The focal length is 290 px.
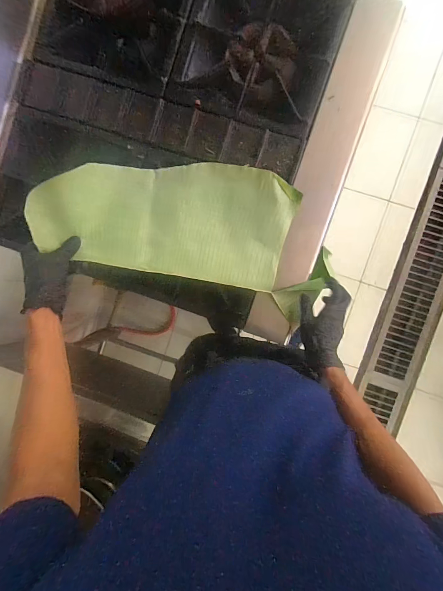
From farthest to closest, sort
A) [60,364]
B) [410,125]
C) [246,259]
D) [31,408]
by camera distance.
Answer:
[410,125] → [246,259] → [60,364] → [31,408]

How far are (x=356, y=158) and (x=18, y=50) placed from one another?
1.306 m

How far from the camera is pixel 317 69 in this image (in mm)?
579

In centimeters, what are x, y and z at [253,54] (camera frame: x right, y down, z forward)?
(6.6, -49.2, 60.1)

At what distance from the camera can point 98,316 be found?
1437mm

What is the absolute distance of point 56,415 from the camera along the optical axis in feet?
1.279

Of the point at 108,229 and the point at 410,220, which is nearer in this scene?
the point at 108,229

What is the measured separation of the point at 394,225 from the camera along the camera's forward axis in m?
1.385

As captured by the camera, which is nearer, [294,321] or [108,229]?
[108,229]

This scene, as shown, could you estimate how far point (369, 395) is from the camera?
4.667 ft

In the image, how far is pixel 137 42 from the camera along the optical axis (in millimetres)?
596

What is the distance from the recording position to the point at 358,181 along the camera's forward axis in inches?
54.98

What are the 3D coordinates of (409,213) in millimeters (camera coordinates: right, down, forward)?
(884, -385, 1381)

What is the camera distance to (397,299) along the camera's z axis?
1399 millimetres

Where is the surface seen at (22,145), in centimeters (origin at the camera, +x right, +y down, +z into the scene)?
(-42.3, -31.9, 62.6)

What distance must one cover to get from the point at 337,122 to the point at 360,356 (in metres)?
1.157

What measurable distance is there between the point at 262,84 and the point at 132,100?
26.7cm

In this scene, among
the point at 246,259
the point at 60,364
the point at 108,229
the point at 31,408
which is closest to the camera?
the point at 31,408

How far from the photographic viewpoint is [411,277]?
1.427 meters

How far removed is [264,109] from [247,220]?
22.9 cm

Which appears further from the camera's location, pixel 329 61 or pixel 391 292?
pixel 391 292

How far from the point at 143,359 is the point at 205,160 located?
42.47 inches

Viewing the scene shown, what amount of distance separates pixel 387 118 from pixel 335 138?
0.993 metres
